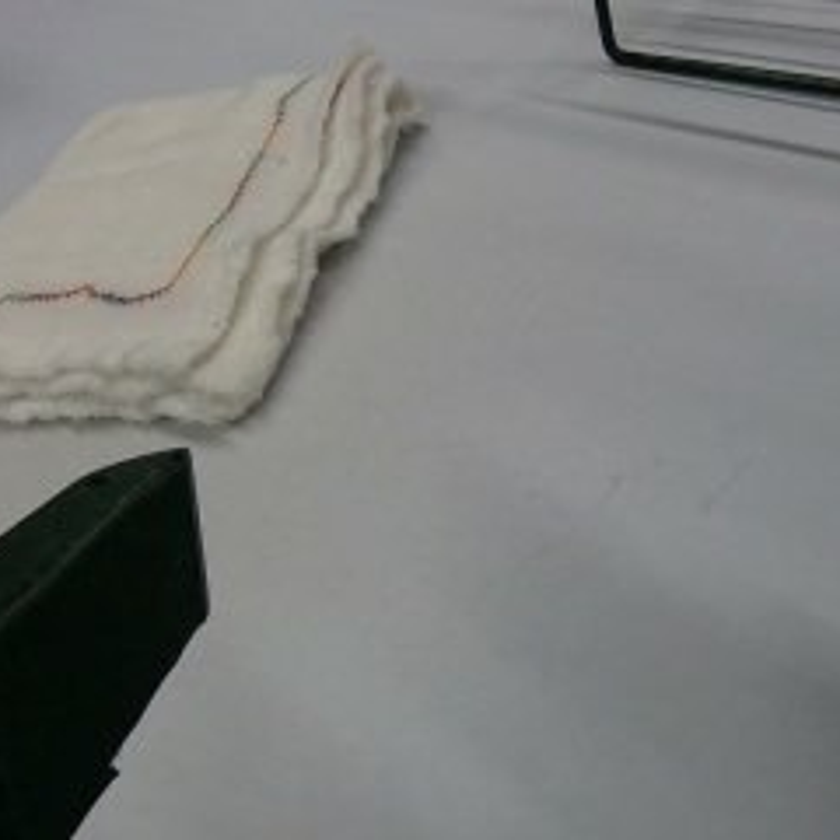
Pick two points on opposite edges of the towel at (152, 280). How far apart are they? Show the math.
Physical size ~ 16.0 cm
Opposite edges: (7, 419), (383, 63)
Apparent size = sqrt((383 - 7)**2 + (419 - 63)**2) = 518 px
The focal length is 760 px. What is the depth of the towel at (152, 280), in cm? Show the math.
Depth = focal length * physical size / apparent size = 760 * 16.0 / 518 = 23.5 cm
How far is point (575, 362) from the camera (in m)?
0.177
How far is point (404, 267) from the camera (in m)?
0.215
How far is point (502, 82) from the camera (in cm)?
26.4
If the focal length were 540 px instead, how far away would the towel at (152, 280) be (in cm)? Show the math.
Depth = focal length * physical size / apparent size = 540 * 16.0 / 518 = 16.7 cm
